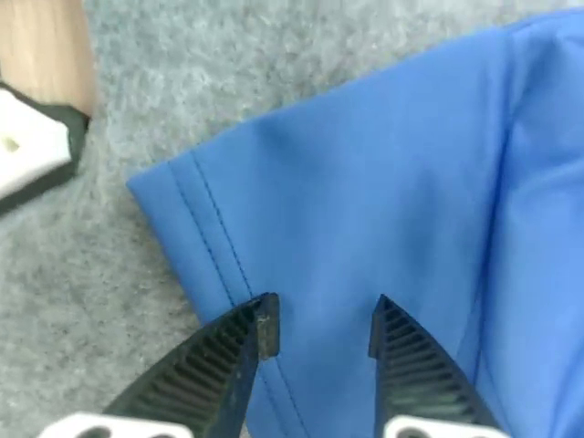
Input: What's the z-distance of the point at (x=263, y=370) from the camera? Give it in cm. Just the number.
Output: 12.9
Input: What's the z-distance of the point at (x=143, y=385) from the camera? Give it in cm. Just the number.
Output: 8.4
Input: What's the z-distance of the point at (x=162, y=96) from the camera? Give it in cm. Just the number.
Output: 10.5
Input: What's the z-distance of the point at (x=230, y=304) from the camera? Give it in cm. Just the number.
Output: 11.7
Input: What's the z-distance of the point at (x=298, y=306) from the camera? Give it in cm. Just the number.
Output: 12.6
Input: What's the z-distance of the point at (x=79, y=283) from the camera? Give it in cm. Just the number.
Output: 11.2
